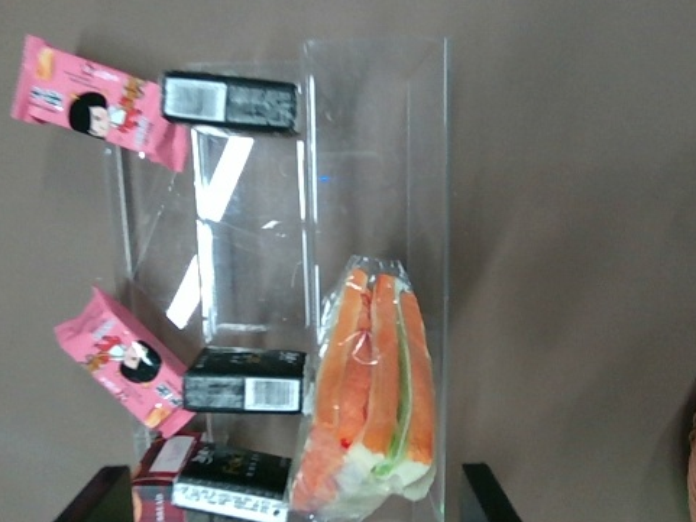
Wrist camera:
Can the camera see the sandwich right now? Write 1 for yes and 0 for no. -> 1
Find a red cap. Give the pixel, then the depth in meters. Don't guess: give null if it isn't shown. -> null
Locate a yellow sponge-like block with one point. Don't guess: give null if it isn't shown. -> null
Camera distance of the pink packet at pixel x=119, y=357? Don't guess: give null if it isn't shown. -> about 0.410 m
